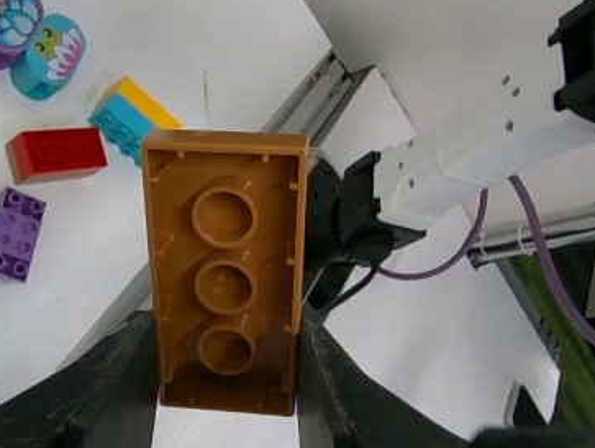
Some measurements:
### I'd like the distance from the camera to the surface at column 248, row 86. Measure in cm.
68.0 centimetres

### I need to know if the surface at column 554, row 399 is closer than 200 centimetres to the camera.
yes

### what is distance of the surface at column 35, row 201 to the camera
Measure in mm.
453 millimetres

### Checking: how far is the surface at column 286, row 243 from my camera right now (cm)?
13.6 centimetres

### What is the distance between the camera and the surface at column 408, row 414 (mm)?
89 millimetres

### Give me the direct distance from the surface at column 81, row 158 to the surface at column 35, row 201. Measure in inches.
1.9 inches

